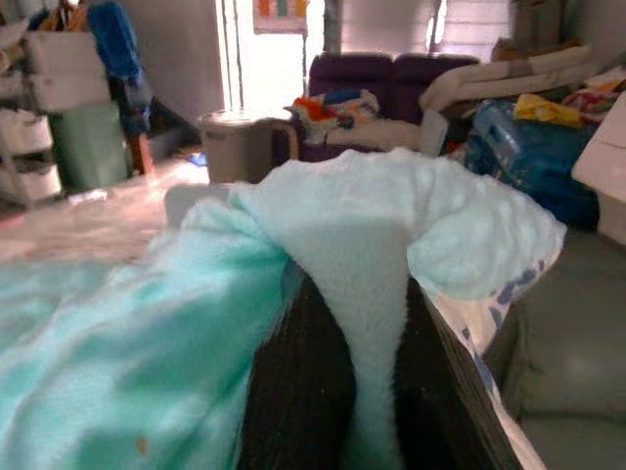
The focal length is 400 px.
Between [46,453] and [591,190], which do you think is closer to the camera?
[46,453]

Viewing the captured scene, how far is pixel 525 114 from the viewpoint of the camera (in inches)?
45.60

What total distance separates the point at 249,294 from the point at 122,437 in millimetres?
37

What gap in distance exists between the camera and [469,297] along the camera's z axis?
0.408ft

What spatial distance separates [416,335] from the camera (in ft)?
0.201

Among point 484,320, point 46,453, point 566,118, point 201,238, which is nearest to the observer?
point 46,453

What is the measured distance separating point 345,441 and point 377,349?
1.4cm

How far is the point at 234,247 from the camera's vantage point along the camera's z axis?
0.320 ft

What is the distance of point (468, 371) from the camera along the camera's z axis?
0.060 metres

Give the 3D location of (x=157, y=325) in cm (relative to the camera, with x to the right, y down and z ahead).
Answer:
(-3.3, 2.0, 8.6)

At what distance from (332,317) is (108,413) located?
4.8cm

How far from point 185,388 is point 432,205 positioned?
0.081 meters

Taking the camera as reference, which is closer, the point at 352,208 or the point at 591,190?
the point at 352,208

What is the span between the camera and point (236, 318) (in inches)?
3.52

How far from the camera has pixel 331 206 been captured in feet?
0.282

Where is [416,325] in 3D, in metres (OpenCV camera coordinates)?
(0.016, 0.015, 0.063)

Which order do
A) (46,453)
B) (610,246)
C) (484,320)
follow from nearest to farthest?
(46,453), (484,320), (610,246)

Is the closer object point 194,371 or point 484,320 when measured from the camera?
point 194,371

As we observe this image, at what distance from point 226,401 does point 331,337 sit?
33 millimetres

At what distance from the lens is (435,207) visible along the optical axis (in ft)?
0.384

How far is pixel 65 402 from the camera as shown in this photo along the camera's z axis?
77mm

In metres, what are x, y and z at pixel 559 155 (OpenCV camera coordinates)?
(0.580, -0.179, 0.928)

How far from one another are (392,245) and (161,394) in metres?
0.053
